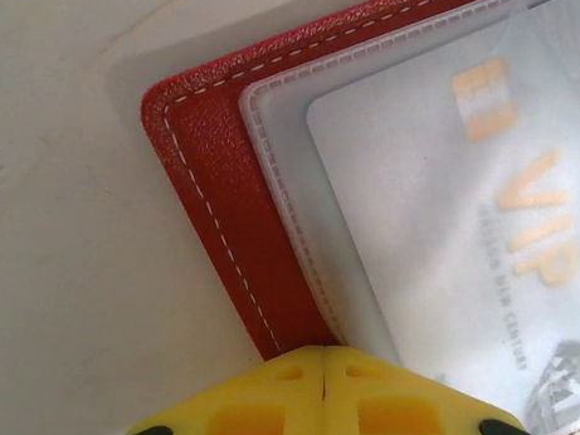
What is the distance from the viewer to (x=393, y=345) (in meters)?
0.090

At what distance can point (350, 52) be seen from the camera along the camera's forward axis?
2.87 inches

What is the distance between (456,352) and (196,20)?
0.073 meters

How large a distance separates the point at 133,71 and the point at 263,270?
3.7 cm

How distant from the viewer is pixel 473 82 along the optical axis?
0.076 meters

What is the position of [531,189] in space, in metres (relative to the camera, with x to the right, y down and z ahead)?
(0.043, -0.005, 0.085)

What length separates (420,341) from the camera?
3.56 inches

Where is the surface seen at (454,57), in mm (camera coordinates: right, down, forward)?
(26, -25, 75)

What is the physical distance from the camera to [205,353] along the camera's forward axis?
0.291 feet

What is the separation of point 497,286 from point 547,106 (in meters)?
0.033

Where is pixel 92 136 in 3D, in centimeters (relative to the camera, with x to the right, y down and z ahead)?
(-2.9, -1.2, 7.3)

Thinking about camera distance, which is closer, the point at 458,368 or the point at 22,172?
the point at 22,172

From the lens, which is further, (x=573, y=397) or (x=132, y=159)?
(x=573, y=397)

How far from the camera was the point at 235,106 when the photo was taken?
0.239 ft

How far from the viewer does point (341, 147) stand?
0.076 m

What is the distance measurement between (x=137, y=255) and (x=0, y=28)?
37mm

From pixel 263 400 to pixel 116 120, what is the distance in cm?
4.6

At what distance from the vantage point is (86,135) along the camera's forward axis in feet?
0.238

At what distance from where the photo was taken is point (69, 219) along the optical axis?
0.076m

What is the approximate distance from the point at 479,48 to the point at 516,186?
0.083ft
